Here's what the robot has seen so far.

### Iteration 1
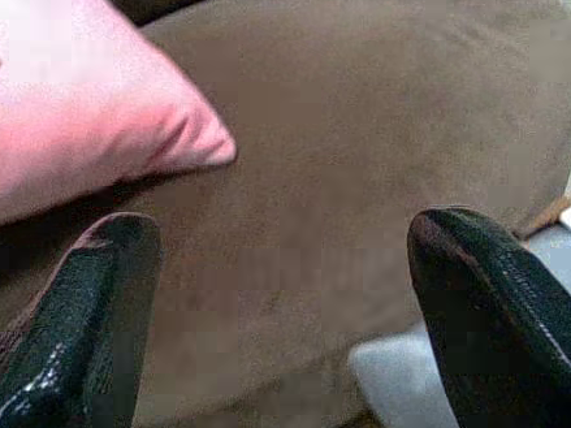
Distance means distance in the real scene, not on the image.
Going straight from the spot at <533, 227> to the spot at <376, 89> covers 163 mm.

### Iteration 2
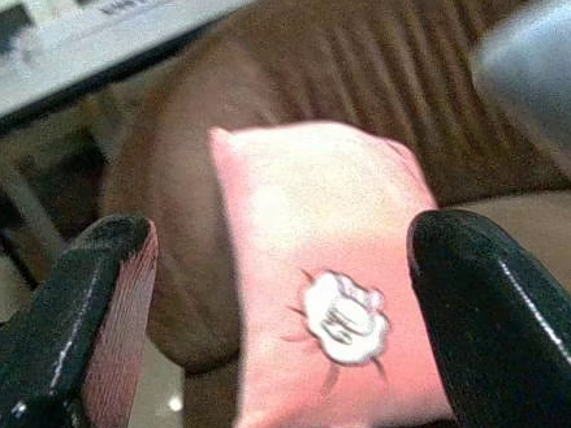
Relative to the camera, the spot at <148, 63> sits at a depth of 824 mm.

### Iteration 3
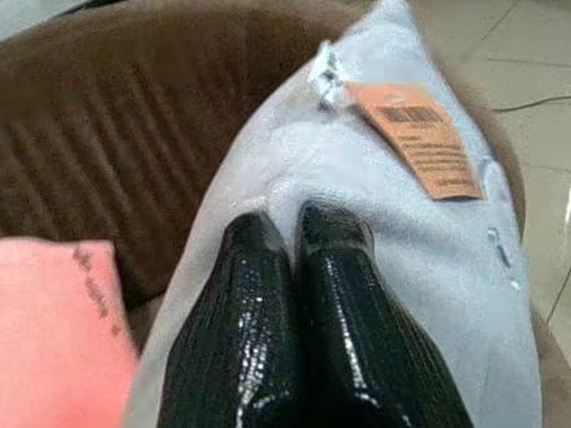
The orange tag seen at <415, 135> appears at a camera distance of 164 mm.
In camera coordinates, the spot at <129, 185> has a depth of 684 mm.
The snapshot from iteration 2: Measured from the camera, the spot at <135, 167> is 652 mm away.
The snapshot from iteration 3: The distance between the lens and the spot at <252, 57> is 664 mm.
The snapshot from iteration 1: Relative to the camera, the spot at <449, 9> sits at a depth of 532 mm.
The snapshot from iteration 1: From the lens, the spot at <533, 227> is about 398 mm away.
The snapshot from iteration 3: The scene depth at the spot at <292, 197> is 103 mm.
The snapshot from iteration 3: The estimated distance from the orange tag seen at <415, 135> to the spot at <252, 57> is 535 mm.
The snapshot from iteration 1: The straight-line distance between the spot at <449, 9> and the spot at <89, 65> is 361 mm.
